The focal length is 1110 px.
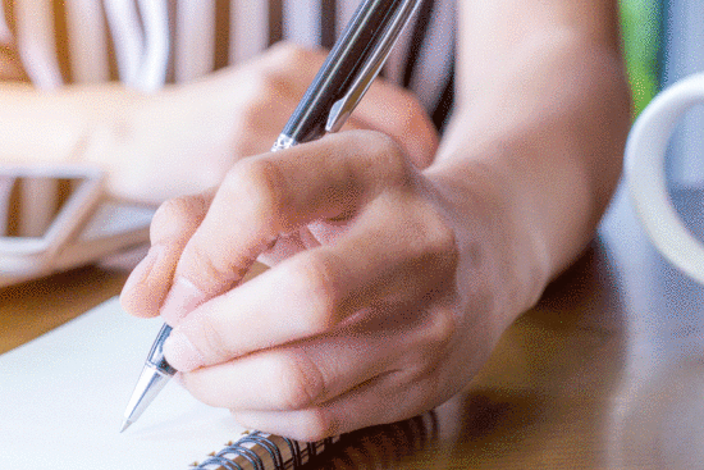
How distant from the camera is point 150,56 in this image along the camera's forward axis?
1.05 metres

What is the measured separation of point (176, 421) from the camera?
413 mm

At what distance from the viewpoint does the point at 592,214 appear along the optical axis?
2.13ft

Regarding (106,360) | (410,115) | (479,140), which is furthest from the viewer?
(410,115)

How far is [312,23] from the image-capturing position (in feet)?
3.35

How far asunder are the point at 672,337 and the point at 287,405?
0.85ft

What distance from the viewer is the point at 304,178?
14.5 inches

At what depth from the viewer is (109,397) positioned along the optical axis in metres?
0.44

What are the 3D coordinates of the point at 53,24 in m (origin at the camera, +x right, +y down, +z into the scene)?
(-0.29, -0.21, 1.06)

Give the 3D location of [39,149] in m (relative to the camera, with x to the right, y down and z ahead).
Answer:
(-0.26, -0.07, 0.89)

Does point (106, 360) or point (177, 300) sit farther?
point (106, 360)

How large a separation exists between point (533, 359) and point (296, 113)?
0.57ft

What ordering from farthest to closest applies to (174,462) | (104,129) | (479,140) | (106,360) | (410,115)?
(104,129) > (410,115) > (479,140) > (106,360) > (174,462)

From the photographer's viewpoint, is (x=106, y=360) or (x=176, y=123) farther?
(x=176, y=123)

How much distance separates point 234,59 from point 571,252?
51cm

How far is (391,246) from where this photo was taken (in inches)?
15.4

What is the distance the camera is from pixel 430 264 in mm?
409

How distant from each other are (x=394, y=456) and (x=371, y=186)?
0.11 metres

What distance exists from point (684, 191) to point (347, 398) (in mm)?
522

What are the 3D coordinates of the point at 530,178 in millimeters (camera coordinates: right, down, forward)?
(89, -28, 560)

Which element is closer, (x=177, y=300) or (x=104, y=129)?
(x=177, y=300)

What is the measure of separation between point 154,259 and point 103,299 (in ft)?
0.74

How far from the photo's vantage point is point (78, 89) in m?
0.93
